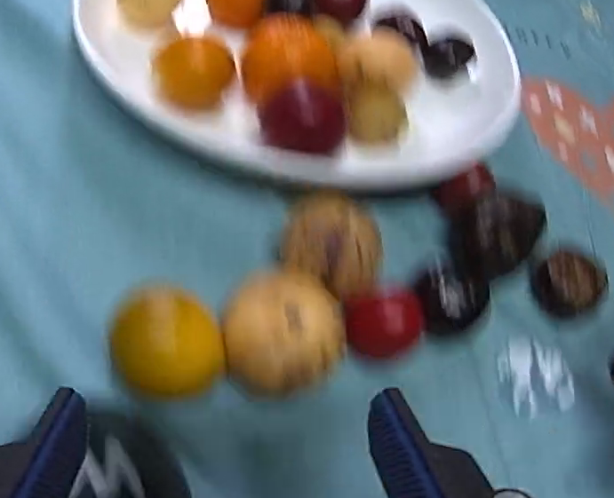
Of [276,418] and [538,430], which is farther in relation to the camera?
[538,430]

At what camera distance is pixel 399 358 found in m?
0.21

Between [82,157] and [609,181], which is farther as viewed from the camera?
[609,181]

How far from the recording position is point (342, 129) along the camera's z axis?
0.738ft

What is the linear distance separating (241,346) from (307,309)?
2.7cm

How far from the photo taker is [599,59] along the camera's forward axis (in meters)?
0.40

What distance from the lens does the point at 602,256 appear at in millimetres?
288

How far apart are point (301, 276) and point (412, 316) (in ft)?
0.15

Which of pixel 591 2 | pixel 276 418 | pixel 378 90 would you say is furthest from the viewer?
pixel 591 2

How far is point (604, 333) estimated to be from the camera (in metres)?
0.26

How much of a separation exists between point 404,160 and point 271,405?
13.5 cm

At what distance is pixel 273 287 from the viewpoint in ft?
0.63

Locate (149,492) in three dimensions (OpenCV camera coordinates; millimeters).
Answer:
(-50, 80, 161)

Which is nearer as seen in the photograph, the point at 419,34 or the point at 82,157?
the point at 82,157

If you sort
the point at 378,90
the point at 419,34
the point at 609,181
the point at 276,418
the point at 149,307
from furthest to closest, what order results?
the point at 609,181 > the point at 419,34 > the point at 378,90 > the point at 276,418 > the point at 149,307

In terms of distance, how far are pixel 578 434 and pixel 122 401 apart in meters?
0.20

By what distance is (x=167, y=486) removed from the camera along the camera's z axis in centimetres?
16.3

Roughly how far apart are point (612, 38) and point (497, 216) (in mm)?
336

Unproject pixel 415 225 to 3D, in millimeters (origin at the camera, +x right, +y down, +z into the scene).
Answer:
(51, -11, 254)

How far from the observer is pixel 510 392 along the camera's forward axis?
227 millimetres

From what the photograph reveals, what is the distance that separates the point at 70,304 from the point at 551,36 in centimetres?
41.0

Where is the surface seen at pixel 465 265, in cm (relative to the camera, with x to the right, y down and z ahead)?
(7.2, 0.7, 24.1)

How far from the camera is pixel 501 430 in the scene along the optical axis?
0.22 m
